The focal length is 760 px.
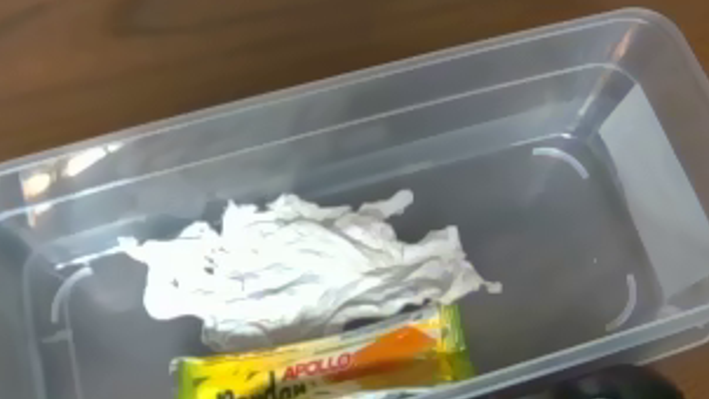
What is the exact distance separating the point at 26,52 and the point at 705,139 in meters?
0.358

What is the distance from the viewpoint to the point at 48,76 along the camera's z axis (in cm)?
42.8

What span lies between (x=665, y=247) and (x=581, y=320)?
0.175 ft

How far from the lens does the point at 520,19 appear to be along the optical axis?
0.453m

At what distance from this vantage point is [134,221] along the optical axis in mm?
364

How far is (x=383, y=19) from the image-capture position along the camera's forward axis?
0.450m

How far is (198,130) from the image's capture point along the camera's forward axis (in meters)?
0.312

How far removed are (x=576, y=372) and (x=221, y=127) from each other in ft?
0.654

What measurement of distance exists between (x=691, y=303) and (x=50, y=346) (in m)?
0.301

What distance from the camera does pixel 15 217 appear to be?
31.8 cm

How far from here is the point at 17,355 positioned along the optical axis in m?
0.323

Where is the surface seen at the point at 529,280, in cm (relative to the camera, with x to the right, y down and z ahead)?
(8.8, 4.1, 38.7)

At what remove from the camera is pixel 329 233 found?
36.8 cm

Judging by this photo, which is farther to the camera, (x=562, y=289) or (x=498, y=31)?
(x=498, y=31)

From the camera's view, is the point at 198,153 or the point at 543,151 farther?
the point at 543,151

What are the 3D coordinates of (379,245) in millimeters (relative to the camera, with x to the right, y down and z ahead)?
(12, 22, 366)

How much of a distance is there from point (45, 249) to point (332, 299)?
13.7 cm

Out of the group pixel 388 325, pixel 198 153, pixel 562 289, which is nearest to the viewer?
pixel 198 153

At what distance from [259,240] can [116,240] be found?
0.232 ft

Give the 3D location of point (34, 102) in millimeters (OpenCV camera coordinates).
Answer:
(-180, -55, 421)

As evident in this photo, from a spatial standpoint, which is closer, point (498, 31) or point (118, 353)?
point (118, 353)

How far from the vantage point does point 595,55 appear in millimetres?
352

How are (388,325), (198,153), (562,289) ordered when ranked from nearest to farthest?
(198,153), (388,325), (562,289)
